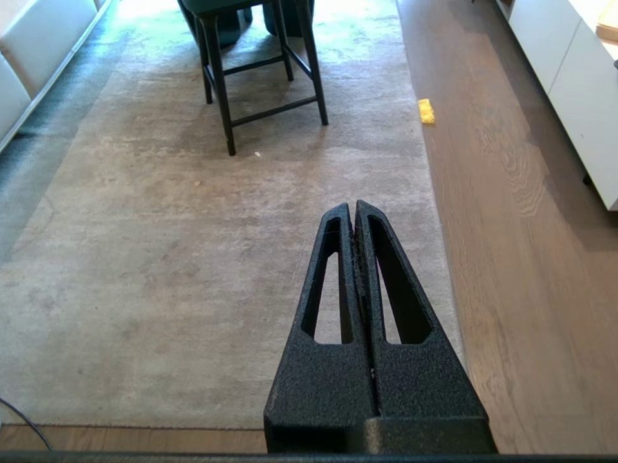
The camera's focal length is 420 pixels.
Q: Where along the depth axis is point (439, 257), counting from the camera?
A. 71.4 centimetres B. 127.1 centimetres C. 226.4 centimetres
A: B
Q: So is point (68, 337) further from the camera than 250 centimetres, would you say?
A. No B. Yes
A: A
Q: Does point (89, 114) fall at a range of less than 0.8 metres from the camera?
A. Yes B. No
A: B
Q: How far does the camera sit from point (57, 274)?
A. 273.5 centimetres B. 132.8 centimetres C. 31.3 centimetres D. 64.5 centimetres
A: B
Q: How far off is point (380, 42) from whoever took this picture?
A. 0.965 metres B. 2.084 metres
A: B
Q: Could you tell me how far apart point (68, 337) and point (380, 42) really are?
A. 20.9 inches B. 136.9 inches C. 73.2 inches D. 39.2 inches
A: C
